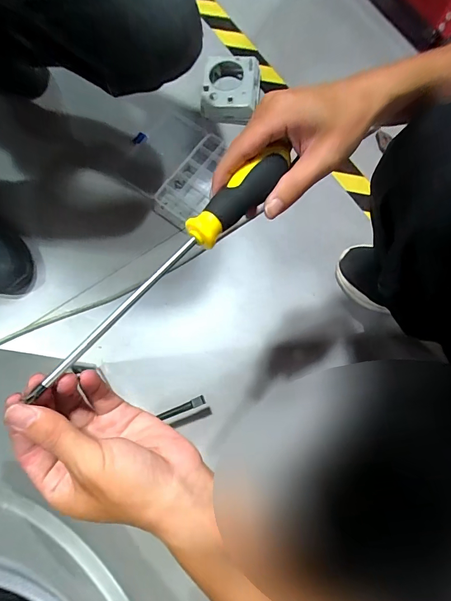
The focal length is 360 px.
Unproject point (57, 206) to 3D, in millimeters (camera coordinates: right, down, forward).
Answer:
(-310, -174, 656)

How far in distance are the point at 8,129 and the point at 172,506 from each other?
2.496 ft

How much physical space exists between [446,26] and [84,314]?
0.817m

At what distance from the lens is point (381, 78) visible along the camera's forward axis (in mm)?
264

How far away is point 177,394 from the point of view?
1.907 ft

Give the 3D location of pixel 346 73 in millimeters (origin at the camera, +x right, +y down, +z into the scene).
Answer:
(367, -690, 1080)

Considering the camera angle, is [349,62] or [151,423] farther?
[349,62]

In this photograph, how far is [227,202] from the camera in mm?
253

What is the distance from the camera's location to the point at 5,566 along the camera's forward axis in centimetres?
21.9

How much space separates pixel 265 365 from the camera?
0.599 metres

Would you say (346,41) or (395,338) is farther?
(346,41)

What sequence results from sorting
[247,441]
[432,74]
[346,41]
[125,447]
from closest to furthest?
[125,447] → [432,74] → [247,441] → [346,41]

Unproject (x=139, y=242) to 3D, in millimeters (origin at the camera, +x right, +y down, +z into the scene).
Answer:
(-158, -107, 648)

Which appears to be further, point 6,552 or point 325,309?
point 325,309

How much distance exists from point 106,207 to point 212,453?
1.532 ft

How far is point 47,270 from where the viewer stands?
0.624m

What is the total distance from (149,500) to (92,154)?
2.175 feet

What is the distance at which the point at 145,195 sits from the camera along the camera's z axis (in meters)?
0.649

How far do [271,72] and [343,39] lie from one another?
423 mm

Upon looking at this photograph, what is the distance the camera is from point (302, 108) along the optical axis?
0.785 ft

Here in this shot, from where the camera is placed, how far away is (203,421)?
0.570 metres

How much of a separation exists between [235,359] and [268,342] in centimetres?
6.4

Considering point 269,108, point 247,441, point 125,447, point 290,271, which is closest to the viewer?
point 125,447
